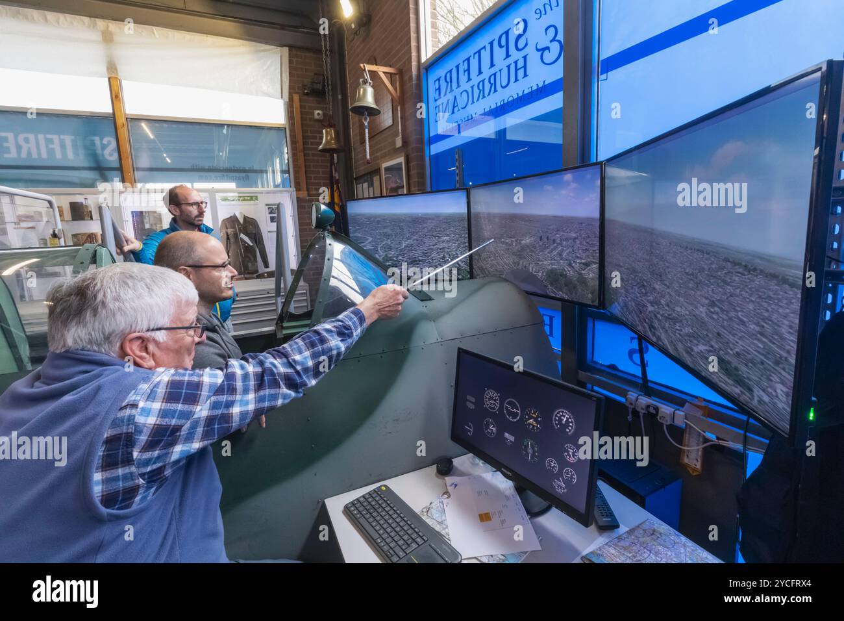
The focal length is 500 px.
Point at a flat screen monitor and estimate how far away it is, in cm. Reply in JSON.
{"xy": [720, 243], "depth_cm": 104.2}
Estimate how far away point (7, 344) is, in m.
1.617
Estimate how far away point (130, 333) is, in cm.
100.2
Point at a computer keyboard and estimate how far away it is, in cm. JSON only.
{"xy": [397, 529], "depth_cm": 121.0}
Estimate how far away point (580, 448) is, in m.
1.099
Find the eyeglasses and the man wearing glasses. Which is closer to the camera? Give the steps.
Eyeglasses: at (194, 328), depth ≈ 108.7 cm
Man wearing glasses: at (210, 290), depth ≈ 164.0 cm
Depths: 108.7 < 164.0
Closer: eyeglasses
